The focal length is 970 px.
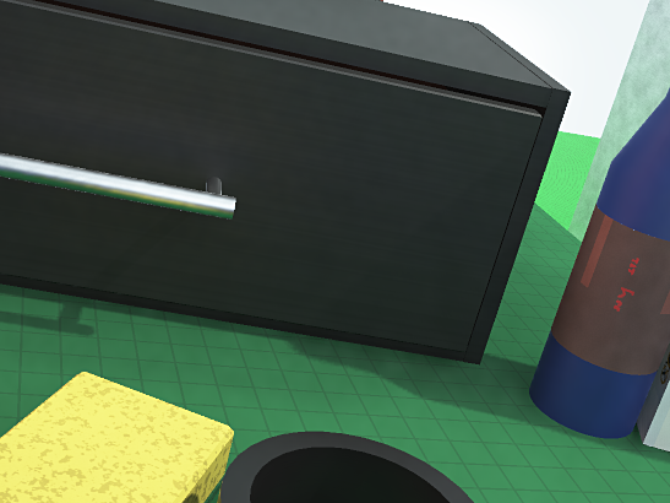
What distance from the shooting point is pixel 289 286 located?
1.720 feet

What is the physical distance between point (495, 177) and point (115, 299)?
21.5 centimetres

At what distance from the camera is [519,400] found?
54.1cm

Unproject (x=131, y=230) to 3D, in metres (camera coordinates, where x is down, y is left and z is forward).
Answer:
(-0.011, 0.105, 0.502)

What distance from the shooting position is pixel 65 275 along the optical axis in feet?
1.667

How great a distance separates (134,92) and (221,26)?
0.176 ft

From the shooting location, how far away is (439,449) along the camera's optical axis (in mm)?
474

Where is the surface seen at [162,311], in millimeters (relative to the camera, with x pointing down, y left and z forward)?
(33, 95, 535)

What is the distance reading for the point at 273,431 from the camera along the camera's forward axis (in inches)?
17.84

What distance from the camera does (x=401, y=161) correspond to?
0.502 m

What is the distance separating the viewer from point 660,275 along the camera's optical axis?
19.21 inches

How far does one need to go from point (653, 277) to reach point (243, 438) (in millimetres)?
218

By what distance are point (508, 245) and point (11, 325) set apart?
0.876 feet

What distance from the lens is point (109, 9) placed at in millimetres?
469

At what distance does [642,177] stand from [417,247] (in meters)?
0.120

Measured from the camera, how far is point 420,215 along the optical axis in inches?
20.30

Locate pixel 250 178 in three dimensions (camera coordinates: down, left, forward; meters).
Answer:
(-0.037, 0.043, 0.498)
